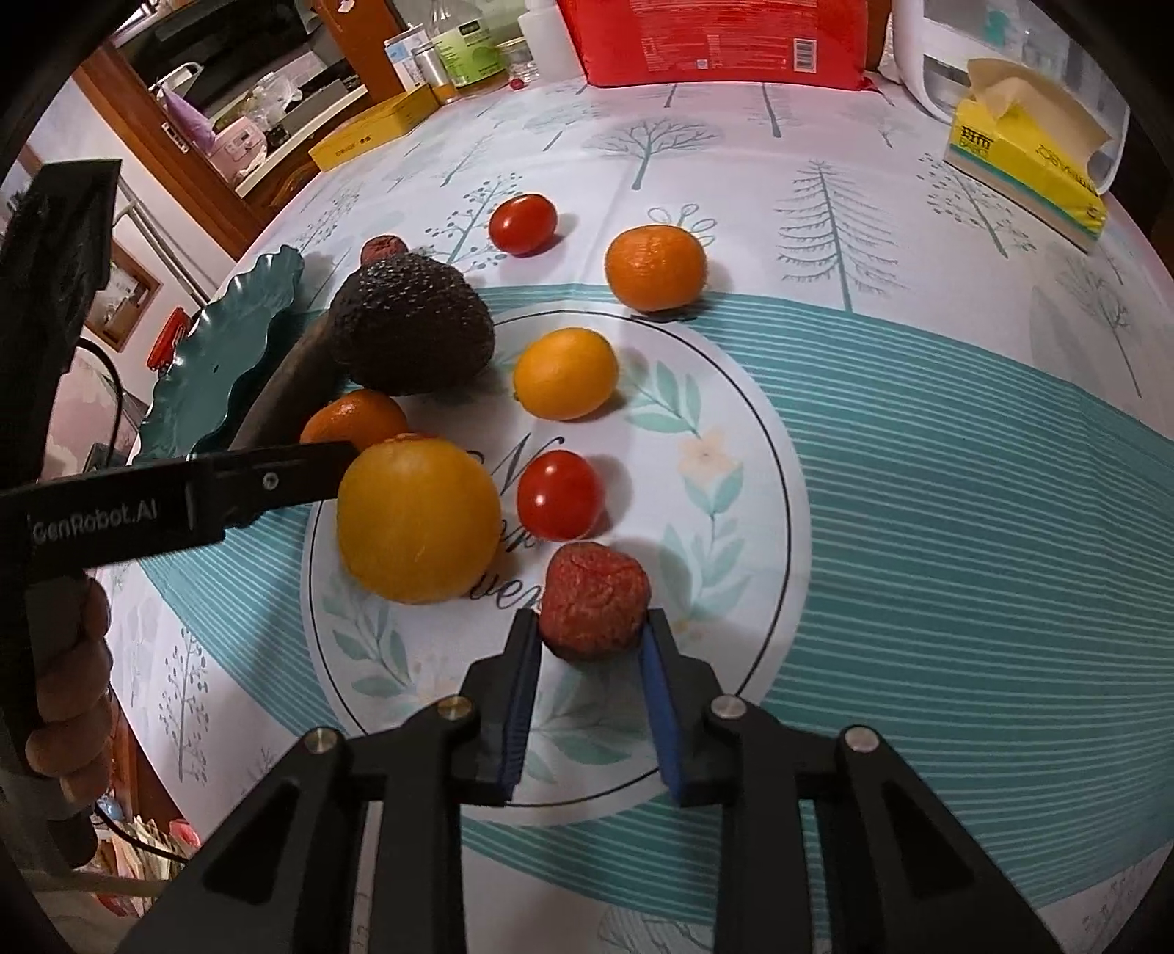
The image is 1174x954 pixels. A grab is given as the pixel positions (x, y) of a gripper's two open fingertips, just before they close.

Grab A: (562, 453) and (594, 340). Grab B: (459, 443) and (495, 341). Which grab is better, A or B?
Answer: A

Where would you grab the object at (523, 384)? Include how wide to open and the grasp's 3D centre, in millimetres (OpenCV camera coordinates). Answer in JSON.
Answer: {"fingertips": [[475, 393], [686, 377]], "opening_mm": 80, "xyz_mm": [-5, -43, 156]}

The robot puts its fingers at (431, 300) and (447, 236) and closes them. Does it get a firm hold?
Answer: No

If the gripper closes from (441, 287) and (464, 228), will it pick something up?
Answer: No

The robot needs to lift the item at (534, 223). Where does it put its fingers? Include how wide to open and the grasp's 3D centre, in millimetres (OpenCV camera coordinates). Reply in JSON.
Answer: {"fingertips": [[467, 251], [594, 226]], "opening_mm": 70, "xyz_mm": [-31, -136, 198]}

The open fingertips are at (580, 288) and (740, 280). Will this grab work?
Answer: Yes

